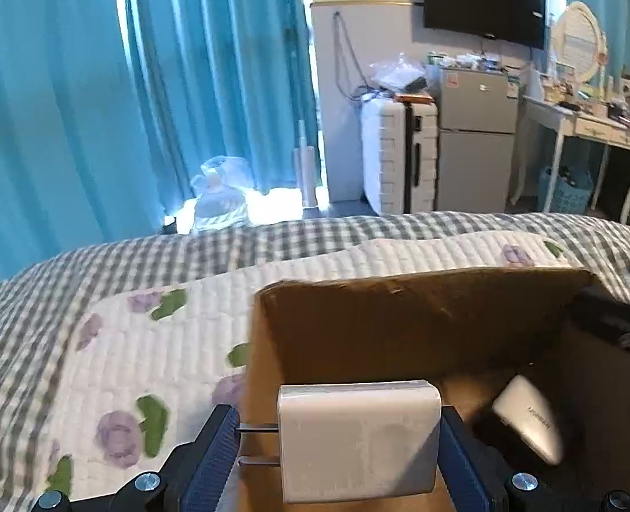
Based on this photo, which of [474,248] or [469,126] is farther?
[469,126]

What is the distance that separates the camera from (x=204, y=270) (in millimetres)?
361

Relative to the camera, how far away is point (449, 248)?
34.7cm

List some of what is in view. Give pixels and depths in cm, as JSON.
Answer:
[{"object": "box", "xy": [405, 328], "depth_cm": 20.0}, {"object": "charger", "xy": [357, 438], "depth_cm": 9.5}]

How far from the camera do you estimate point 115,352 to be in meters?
0.27

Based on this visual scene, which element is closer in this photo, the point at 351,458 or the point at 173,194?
the point at 351,458

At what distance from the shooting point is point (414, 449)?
0.309ft

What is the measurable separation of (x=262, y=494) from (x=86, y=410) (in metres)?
0.19

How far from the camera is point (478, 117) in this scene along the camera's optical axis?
143.1cm

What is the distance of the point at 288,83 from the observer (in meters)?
1.78

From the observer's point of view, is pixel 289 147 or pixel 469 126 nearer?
pixel 469 126

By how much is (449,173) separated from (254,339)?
1.63 metres

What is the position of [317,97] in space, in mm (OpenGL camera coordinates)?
(4, 848, -1767)

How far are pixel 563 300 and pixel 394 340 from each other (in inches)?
4.70

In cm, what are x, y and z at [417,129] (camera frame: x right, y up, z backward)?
(43.1, 56.4, -144.9)

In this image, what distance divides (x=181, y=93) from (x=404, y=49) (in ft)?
3.88

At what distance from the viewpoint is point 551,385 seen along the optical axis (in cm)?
21.4

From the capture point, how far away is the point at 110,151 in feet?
4.46
